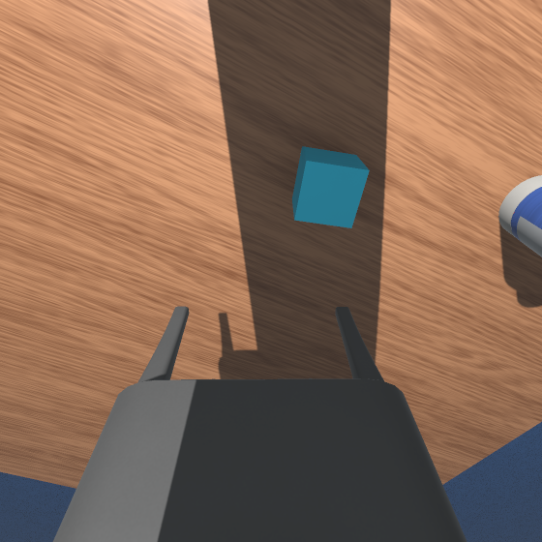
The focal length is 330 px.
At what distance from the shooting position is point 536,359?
32.4 cm

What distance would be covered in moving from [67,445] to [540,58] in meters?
0.588

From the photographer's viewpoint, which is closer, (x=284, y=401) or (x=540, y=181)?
(x=284, y=401)

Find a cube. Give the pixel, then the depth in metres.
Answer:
(328,187), 0.196 metres

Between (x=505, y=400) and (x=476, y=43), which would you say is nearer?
(x=476, y=43)

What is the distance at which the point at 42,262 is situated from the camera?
27.2 centimetres

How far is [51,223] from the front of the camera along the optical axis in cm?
25.2

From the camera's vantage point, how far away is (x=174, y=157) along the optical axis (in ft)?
0.736

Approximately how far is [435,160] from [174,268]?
211mm

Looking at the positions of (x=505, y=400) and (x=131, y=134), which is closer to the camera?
(x=131, y=134)

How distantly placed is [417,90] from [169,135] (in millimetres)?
158

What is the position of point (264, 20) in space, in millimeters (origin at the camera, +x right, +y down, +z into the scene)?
(-4, -140, 184)

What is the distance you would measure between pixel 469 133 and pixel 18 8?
276mm

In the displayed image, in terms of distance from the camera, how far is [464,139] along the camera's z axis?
21.6cm

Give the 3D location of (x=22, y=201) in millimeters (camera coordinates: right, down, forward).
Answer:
(-183, -51, 243)

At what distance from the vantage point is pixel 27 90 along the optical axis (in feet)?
0.669

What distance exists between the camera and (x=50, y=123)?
0.214 meters

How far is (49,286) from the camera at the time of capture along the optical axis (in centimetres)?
28.4
